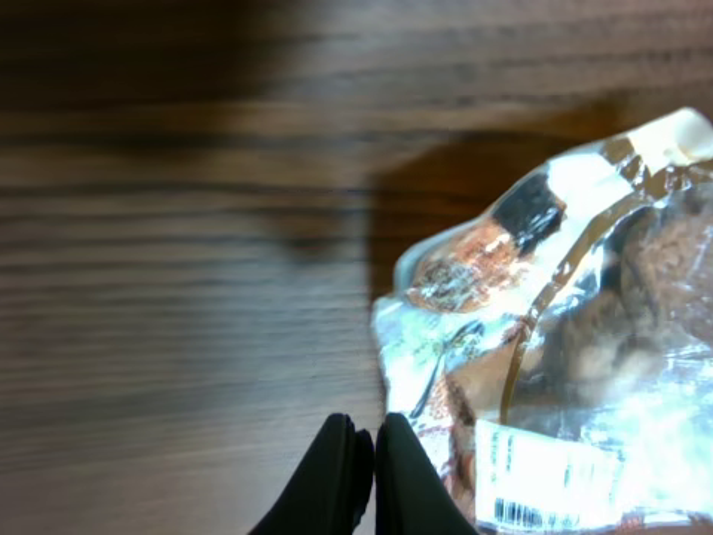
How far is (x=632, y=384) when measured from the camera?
4.97 inches

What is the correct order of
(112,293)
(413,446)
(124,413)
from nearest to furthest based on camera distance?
(413,446), (112,293), (124,413)

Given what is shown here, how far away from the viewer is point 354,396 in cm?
13.8

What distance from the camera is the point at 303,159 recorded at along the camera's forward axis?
9.4 cm

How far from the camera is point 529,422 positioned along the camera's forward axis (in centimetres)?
13.1

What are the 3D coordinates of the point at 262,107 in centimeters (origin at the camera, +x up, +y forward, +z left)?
(2.9, 8.7, 1.7)

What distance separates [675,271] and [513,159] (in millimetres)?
54

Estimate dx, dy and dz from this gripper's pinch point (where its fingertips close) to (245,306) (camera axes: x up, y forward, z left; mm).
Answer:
(25, 17, 25)

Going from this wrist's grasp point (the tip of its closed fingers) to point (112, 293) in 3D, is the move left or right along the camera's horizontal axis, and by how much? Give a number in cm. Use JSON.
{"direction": "left", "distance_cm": 5.2}

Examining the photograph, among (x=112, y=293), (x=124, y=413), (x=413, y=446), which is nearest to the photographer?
(x=413, y=446)

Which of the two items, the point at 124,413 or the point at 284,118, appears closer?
the point at 284,118

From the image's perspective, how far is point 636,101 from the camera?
10.0cm

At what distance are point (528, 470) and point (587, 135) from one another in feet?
0.296

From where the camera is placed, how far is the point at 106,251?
0.320 ft

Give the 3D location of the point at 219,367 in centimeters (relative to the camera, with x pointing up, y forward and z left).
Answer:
(-2.5, 12.2, 3.5)

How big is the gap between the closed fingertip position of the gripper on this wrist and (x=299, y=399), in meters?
0.042

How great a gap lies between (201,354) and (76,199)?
46 millimetres

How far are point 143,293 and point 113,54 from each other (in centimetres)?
4.9

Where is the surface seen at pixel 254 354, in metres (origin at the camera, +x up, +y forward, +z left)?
(-0.022, 0.121, 0.026)

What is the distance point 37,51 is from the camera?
7.6cm

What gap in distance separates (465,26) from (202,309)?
0.080 m

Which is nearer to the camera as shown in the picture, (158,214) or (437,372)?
(158,214)

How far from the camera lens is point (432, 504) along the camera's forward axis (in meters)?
0.061

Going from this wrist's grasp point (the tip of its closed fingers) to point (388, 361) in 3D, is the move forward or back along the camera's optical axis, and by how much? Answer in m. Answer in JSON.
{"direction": "forward", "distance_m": 0.032}

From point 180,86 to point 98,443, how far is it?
0.331 feet

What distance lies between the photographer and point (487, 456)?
134mm
